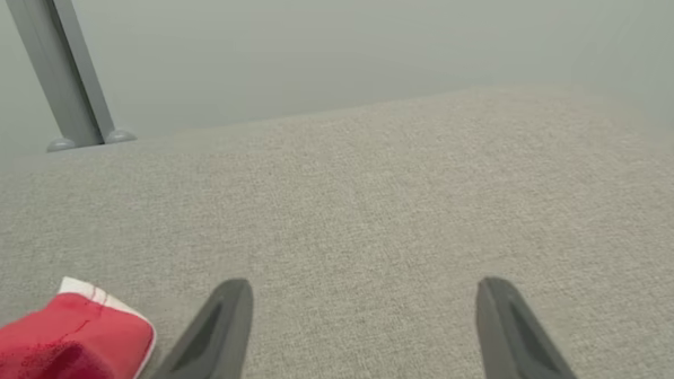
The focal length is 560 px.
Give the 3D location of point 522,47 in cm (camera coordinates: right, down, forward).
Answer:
(25.2, -19.1, 77.2)

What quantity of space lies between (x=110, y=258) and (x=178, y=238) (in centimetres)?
3.4

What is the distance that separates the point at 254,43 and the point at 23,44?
26.3 centimetres

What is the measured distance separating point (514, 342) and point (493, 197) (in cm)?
22.1

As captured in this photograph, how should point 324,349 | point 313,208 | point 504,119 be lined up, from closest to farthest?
point 324,349 < point 313,208 < point 504,119

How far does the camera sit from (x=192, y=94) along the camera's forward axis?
2.391ft

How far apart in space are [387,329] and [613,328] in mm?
90

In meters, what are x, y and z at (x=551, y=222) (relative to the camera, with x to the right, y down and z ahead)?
(0.108, 0.017, 0.277)

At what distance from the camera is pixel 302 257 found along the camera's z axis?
0.864ft

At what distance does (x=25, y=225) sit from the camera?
307 millimetres

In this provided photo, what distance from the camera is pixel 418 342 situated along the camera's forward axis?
215mm

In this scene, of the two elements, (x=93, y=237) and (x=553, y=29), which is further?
(x=553, y=29)

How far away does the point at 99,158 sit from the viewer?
382 mm

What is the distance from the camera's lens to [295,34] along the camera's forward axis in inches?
28.06

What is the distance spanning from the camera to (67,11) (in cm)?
65.6

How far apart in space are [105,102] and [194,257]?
20.41 inches

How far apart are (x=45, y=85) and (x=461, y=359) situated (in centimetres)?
66.0

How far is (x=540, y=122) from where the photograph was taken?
0.387 metres

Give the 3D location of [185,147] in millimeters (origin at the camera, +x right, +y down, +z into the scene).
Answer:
(-104, -28, 391)

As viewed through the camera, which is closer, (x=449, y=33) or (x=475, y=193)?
(x=475, y=193)

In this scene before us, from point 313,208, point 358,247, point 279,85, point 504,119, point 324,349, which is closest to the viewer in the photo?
point 324,349

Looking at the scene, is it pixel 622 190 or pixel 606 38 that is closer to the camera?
pixel 622 190

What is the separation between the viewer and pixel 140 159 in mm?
378
